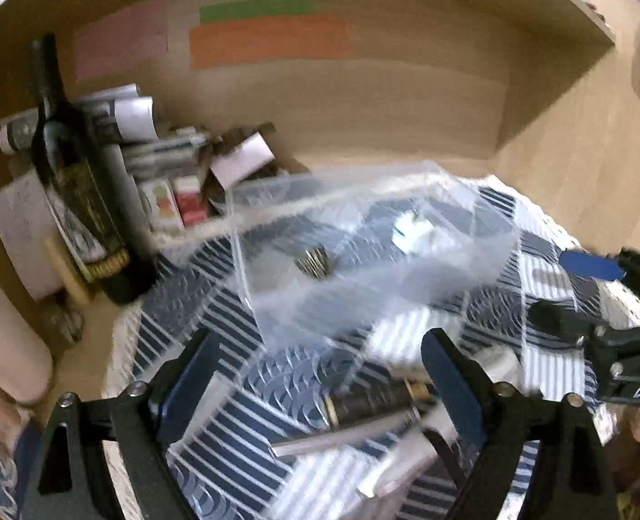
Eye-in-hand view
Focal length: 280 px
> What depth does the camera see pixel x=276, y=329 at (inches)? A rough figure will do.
That's 8 in.
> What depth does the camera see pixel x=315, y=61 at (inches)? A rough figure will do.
That's 12 in.
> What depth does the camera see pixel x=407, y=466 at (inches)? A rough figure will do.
That's 5 in.
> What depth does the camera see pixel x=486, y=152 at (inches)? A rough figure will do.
That's 17 in.
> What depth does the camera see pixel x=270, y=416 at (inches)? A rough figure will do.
That's 7 in.
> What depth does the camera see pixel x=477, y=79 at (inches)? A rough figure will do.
That's 13 in.
